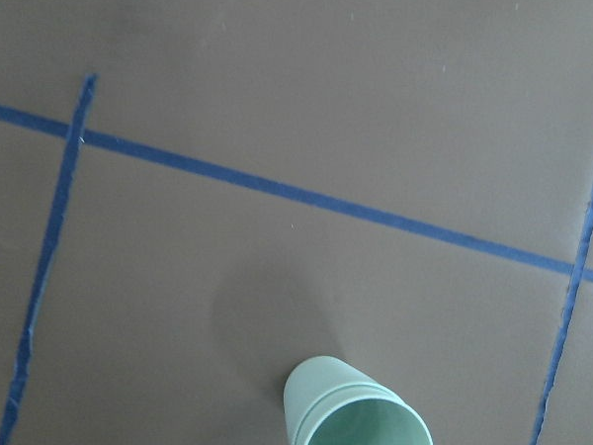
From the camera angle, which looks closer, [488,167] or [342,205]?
[342,205]

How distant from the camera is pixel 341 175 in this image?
1.205 ft

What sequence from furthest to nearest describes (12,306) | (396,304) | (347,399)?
(396,304), (12,306), (347,399)

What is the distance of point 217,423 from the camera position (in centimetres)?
35.3

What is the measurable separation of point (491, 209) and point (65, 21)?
1.192 feet

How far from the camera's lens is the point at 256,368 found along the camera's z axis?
358 millimetres

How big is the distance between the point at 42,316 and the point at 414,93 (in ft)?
1.086

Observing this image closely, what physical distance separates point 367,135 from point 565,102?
7.19 inches

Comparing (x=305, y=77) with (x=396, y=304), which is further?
(x=396, y=304)

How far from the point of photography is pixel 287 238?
0.364 m

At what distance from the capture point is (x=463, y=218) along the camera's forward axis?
389 millimetres

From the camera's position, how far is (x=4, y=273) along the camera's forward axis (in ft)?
1.057

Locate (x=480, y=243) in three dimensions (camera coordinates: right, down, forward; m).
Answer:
(0.157, 0.018, 0.392)

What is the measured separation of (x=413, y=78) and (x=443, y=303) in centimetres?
18.7

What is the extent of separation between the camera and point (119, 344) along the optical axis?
1.107 ft

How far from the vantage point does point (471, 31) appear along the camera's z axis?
0.380m

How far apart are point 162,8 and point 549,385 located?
1.460ft

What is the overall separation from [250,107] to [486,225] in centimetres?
22.1

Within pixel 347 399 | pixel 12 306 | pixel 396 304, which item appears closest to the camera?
pixel 347 399

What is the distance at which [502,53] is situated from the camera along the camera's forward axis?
38.7cm

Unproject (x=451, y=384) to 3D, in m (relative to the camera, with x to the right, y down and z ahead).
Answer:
(0.132, 0.138, 0.392)

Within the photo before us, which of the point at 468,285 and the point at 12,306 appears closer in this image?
the point at 12,306

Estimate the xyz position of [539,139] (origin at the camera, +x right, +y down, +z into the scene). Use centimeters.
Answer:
(20.9, -7.1, 39.8)
